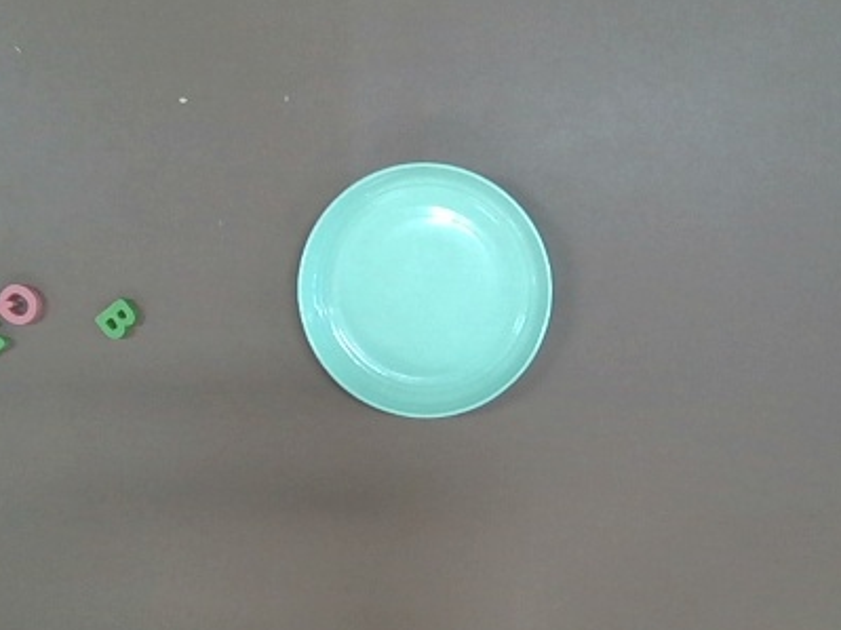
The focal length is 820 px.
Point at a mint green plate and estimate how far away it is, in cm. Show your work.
Pixel: (422, 266)
Opposite edges: (298, 290), (551, 290)
Apparent span = 551 - 298 = 253 px
Physical span: about 19.8 cm
Depth = focal length * physical span / apparent span = 820 * 19.8 / 253 = 64.2 cm
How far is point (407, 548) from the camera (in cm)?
70.6
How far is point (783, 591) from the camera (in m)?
0.70
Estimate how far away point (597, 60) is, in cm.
62.3
